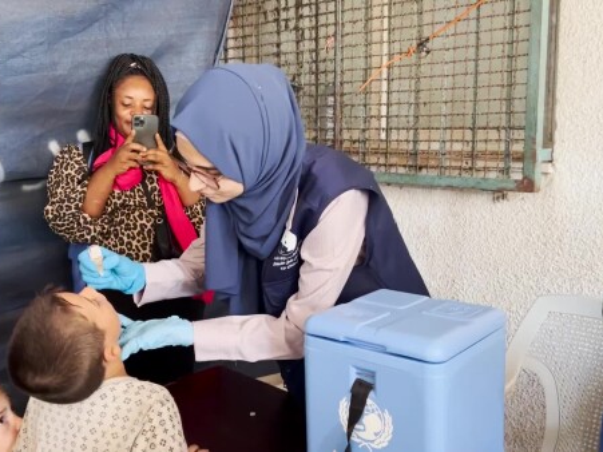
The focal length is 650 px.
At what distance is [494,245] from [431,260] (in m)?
0.23

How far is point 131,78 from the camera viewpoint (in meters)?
1.74

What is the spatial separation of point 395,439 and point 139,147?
1.16 m

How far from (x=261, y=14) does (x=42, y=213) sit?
1.10 m

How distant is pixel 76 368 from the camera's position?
1.01m

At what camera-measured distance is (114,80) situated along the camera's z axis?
1.73 metres

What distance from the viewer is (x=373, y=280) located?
120 cm

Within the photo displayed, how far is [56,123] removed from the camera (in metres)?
1.71

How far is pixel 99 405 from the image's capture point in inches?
41.2

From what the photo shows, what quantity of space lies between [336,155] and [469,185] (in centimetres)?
70

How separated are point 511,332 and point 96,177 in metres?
1.22

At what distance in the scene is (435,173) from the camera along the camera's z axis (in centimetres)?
192

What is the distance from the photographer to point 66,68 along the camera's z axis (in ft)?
5.49

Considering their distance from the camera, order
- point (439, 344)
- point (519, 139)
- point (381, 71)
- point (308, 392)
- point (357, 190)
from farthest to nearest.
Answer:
1. point (381, 71)
2. point (519, 139)
3. point (357, 190)
4. point (308, 392)
5. point (439, 344)

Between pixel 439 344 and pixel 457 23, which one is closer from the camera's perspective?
pixel 439 344

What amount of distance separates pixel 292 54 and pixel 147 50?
609 mm

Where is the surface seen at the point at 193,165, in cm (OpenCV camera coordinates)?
(-20, -11, 118)

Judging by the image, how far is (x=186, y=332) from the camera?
1.19 m

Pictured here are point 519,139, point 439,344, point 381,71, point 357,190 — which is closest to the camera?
point 439,344

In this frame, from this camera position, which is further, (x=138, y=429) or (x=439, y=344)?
(x=138, y=429)

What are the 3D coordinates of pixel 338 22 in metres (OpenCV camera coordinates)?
(0.12, -0.65, 2.09)

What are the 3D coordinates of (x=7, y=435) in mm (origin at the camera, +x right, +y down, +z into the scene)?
(-578, 411, 1271)

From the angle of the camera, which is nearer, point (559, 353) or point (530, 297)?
point (559, 353)
